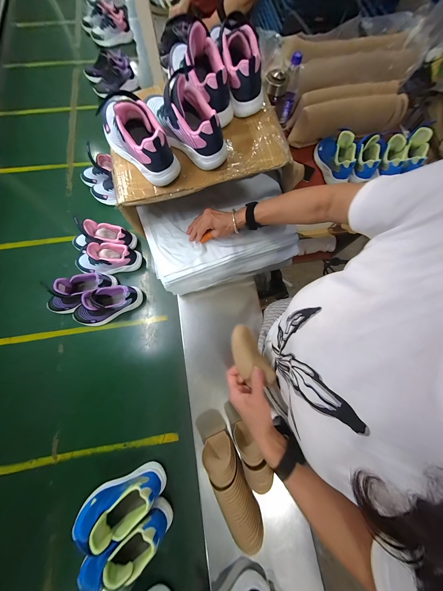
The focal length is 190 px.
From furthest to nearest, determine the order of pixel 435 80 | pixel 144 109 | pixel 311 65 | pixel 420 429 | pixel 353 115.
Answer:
pixel 435 80
pixel 353 115
pixel 311 65
pixel 144 109
pixel 420 429

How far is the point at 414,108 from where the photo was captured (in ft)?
3.91

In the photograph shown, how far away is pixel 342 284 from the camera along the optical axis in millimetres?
211

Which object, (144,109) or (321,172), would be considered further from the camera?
(321,172)

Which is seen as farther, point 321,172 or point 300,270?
point 300,270

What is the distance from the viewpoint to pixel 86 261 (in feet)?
2.03

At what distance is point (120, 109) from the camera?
319mm

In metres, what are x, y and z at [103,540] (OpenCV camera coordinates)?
(-0.244, 0.506, 0.385)

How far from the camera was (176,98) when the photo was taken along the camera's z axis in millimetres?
316

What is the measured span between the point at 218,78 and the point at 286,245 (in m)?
0.37

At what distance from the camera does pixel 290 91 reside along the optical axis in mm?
657

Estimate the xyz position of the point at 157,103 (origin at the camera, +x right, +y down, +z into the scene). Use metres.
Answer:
(-0.130, -0.387, 0.375)

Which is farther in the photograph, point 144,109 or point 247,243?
point 247,243

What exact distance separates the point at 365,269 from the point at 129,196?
43.3cm

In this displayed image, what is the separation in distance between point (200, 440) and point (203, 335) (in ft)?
0.93

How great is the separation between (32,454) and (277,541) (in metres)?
0.76

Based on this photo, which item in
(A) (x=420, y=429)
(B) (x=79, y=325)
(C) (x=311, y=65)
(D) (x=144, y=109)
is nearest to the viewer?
(A) (x=420, y=429)

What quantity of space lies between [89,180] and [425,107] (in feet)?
6.57

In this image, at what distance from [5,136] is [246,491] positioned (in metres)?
1.63

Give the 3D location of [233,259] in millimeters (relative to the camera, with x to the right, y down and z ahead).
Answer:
(32, -98, 515)

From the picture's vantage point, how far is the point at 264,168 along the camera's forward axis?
0.40 metres

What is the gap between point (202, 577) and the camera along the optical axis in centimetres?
43.6

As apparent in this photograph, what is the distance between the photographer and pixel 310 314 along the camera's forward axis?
0.23 meters
